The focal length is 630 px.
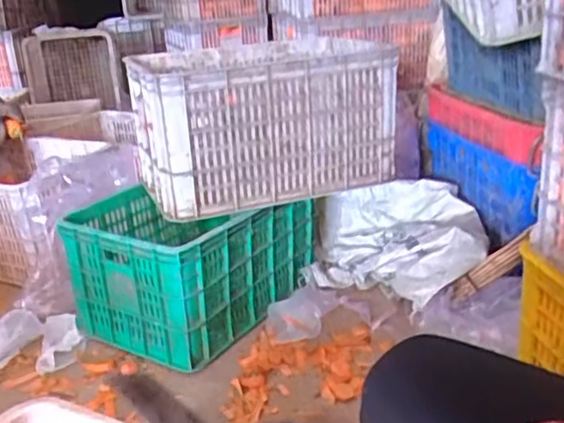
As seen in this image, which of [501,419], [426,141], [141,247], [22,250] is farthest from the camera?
[426,141]

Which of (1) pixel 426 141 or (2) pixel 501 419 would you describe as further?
(1) pixel 426 141

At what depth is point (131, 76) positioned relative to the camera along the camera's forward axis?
4.236ft

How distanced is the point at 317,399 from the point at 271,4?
5.394ft

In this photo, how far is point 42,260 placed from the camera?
144.0 centimetres

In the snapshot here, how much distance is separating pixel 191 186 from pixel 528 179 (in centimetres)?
66.8

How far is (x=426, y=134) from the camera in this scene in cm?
174.2

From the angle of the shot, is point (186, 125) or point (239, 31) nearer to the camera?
point (186, 125)

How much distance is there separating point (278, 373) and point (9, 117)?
1157 mm

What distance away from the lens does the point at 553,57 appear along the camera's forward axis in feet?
2.711

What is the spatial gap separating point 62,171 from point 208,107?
0.501m

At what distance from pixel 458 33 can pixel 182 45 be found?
122.1cm

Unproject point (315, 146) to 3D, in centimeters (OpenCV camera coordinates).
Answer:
(6.5, -12.9, 125.1)

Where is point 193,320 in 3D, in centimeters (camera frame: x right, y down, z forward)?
(-16.2, 19.7, 113.3)

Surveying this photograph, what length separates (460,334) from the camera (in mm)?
1162

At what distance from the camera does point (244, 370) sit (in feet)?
3.779

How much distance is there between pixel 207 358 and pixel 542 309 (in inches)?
23.11

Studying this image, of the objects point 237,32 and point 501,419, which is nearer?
point 501,419

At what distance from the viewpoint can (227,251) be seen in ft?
3.865

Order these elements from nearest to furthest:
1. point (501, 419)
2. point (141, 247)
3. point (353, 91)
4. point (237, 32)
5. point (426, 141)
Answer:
point (501, 419)
point (141, 247)
point (353, 91)
point (426, 141)
point (237, 32)

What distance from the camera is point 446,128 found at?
1.603 m

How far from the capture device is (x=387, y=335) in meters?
1.245

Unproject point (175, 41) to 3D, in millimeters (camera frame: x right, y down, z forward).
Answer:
(-413, -661, 2424)
